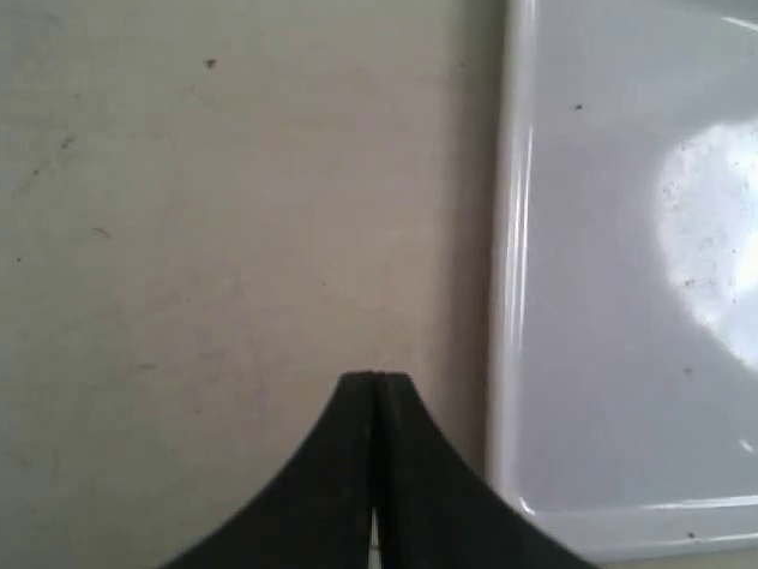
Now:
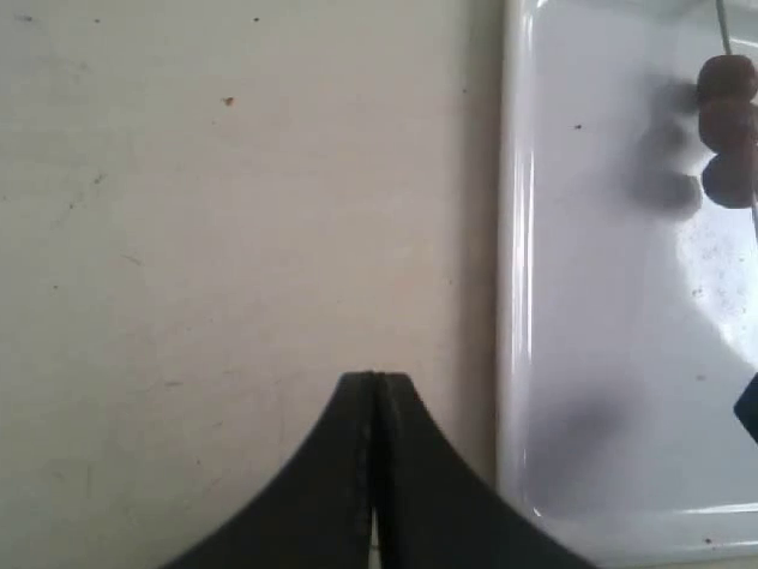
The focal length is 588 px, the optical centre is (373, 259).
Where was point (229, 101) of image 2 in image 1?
[211, 63]
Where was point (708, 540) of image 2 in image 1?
[691, 535]
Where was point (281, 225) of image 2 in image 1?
[266, 200]
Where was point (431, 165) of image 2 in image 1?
[425, 142]
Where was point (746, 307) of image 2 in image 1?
[736, 300]
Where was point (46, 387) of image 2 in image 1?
[6, 368]
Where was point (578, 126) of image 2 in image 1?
[579, 106]
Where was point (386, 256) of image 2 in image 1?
[376, 237]
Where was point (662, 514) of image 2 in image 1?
[646, 506]
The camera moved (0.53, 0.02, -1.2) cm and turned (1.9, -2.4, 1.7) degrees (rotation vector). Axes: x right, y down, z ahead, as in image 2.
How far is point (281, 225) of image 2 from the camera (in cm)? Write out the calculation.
In image 1: (266, 200)
Lens distortion: small
Without the rotation = (266, 200) rotated by (-1.9, 2.4, -1.7) degrees = (290, 223)
Shift in x = 290 − 281 = 9 px, too small to triangulate
Estimated depth ≈ 22.3 cm
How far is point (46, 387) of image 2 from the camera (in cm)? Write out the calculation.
In image 1: (6, 368)
Lens distortion: small
Without the rotation = (6, 368) rotated by (-1.9, 2.4, -1.7) degrees = (41, 396)
Shift in y = 396 − 387 = 9 px, too small to triangulate
Estimated depth ≈ 19.6 cm
